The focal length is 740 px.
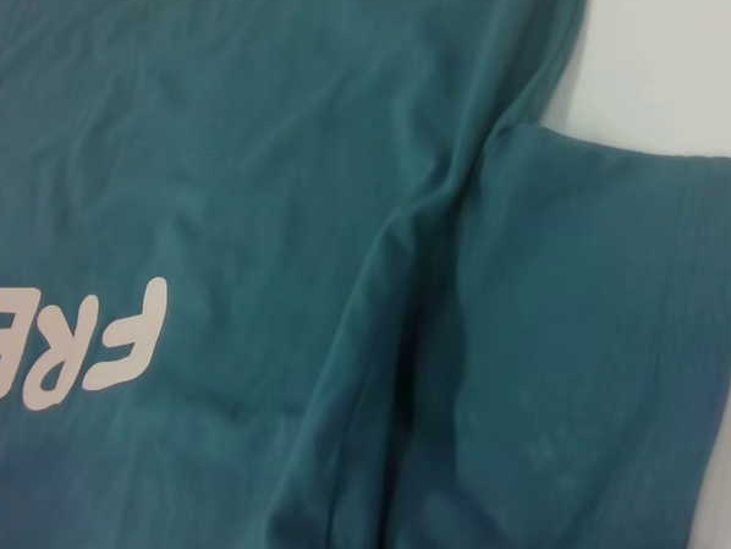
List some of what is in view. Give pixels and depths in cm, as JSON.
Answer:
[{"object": "lettering", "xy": [82, 350], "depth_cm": 29.5}, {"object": "sleeve", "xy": [582, 350], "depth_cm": 20.8}]

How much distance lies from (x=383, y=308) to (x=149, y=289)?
4.54 inches

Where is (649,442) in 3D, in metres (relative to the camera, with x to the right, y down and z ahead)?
(0.073, 0.043, 0.191)

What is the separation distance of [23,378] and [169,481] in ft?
0.306

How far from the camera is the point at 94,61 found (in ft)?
1.233

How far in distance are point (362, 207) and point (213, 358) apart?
76 mm

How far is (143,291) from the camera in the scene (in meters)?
0.294

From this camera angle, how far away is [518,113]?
0.809ft

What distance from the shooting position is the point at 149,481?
25.4cm

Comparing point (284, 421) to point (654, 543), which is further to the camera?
point (284, 421)

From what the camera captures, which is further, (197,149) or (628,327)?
(197,149)

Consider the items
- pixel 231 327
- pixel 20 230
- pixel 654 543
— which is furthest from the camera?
pixel 20 230

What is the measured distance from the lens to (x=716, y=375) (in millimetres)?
191

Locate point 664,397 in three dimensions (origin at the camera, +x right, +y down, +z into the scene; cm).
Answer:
(7.8, 3.2, 19.4)

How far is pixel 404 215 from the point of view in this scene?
9.28 inches

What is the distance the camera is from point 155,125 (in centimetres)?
33.4

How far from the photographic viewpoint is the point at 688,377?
193 mm

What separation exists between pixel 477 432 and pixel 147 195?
0.596 feet
